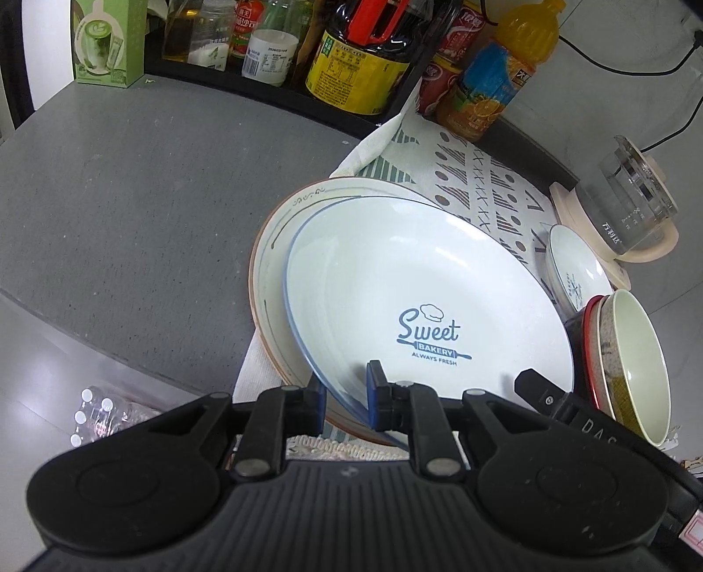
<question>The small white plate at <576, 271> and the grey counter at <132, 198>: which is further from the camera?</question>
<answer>the small white plate</answer>
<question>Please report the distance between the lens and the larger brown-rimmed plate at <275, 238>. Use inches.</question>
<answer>7.4 inches</answer>
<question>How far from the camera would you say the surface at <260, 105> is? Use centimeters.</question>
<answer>30.4 centimeters</answer>
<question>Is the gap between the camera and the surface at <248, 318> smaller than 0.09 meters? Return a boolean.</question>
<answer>false</answer>
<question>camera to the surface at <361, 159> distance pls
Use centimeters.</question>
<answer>27.6 centimeters</answer>
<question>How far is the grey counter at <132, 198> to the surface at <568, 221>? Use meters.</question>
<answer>0.548 meters</answer>
